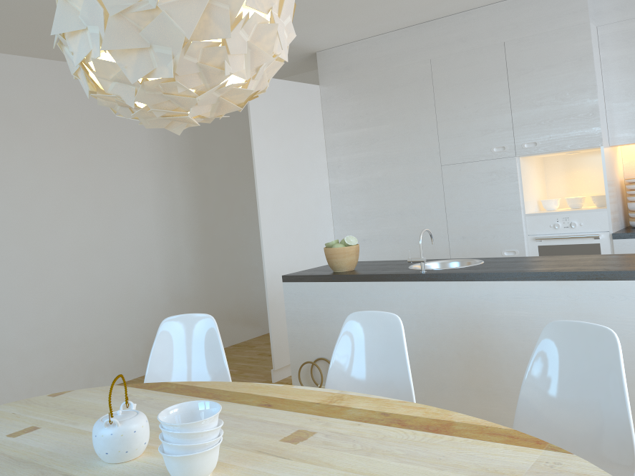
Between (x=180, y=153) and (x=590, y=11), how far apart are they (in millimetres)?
3735

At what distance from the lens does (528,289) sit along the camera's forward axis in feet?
9.41

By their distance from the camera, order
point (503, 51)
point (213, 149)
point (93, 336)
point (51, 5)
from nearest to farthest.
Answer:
point (51, 5), point (503, 51), point (93, 336), point (213, 149)

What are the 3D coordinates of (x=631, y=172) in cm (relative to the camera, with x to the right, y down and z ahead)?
(235, -49, 473)

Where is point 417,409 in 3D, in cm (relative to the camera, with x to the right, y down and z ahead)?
(29, 50, 188)

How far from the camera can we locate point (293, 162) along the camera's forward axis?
5256 mm

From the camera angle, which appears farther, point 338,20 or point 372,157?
point 372,157

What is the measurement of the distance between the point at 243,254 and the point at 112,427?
5028 millimetres

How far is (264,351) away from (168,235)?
142cm

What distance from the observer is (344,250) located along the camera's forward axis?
11.7 ft

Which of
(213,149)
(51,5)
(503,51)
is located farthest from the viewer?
(213,149)

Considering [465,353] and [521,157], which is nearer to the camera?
[465,353]

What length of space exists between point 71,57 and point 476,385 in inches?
92.0

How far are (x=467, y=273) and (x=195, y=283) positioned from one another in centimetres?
365

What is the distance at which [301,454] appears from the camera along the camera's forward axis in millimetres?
1632

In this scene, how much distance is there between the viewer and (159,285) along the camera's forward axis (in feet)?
19.0

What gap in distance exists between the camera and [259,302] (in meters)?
6.86

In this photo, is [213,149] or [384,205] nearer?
[384,205]

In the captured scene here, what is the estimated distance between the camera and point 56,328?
16.4 feet

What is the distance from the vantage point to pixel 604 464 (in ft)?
6.19

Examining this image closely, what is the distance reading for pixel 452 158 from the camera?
493cm

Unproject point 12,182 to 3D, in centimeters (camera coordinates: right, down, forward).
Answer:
(-228, -41, 473)

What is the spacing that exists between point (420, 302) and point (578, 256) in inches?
33.2
